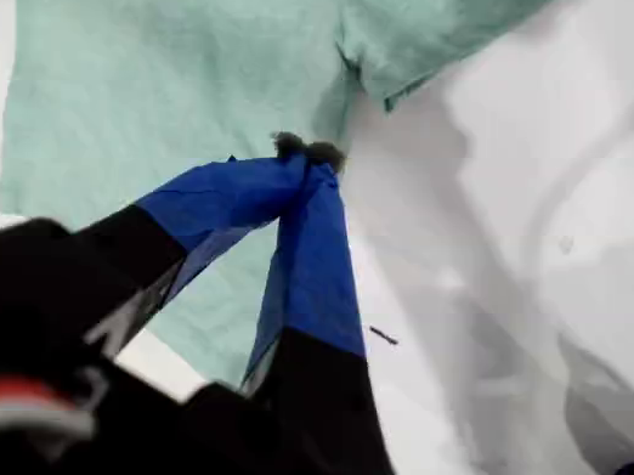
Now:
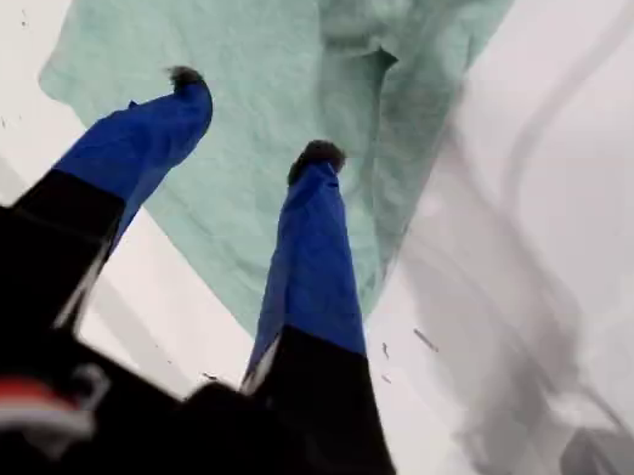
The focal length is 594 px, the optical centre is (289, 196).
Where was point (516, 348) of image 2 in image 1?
[461, 317]
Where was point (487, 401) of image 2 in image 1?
[455, 385]
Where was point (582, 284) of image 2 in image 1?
[494, 231]
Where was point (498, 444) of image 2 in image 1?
[482, 430]
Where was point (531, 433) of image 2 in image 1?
[508, 407]
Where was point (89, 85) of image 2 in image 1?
[32, 192]
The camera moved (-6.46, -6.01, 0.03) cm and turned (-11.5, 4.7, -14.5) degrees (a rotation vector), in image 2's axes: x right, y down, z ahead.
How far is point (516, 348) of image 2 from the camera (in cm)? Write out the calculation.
Same point in image 1: (461, 317)
Lens distortion: small
With the camera's turn undone = (461, 317) rotated by (11.5, -4.7, 14.5) degrees = (387, 228)
Shift in x = 387 − 516 = -129 px
Pixels from centre = 387 − 289 = 98 px
Depth = (focal length × move right − pixels from centre × move ahead) / shift = (594 × (-6.46) − 98 × 0.03) / (-129) = (-3837.24 − 2.94) / (-129) = -3840.18 / (-129) = 29.8 cm
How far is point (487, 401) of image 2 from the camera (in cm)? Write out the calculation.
Same point in image 1: (455, 385)
Lens distortion: small
With the camera's turn undone = (455, 385) rotated by (11.5, -4.7, 14.5) degrees = (363, 286)
Shift in x = 363 − 487 = -124 px
Pixels from centre = 363 − 289 = 74 px
Depth = (focal length × move right − pixels from centre × move ahead) / shift = (594 × (-6.46) − 74 × 0.03) / (-124) = (-3837.24 − 2.22) / (-124) = -3839.46 / (-124) = 31.0 cm
